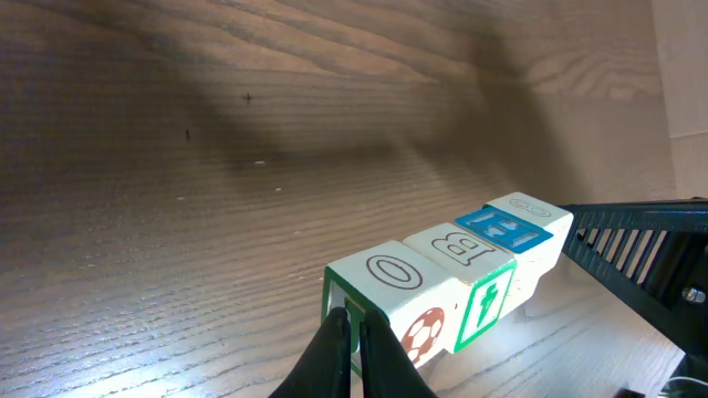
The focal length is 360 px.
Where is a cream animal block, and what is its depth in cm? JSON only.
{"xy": [387, 280], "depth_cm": 10.3}
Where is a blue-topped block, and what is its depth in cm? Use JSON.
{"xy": [514, 233], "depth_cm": 13.6}
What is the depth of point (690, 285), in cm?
14.9
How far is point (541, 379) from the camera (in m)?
0.35
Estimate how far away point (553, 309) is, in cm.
37.3
